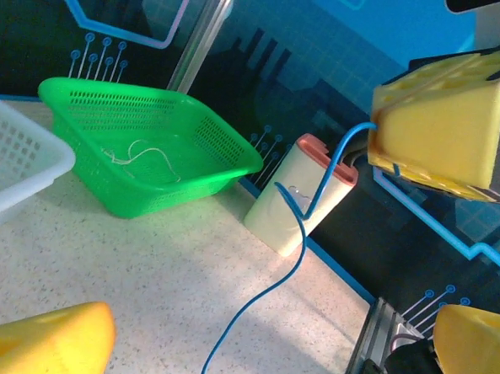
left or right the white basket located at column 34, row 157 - left
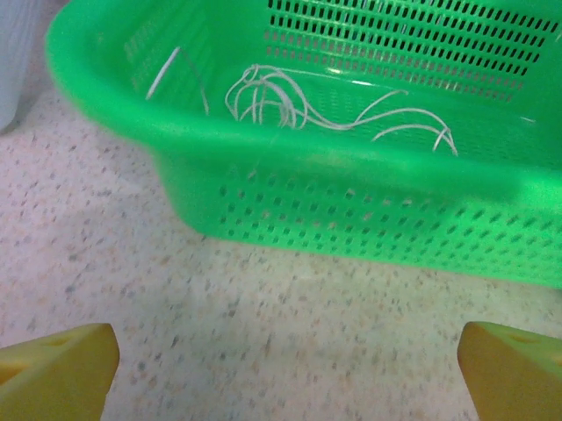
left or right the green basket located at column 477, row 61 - right
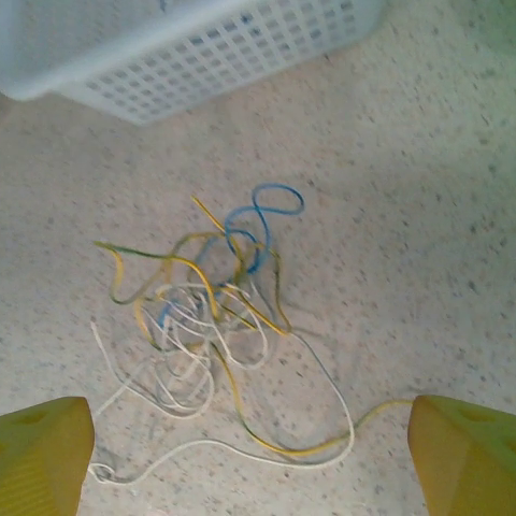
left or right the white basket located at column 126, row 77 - left
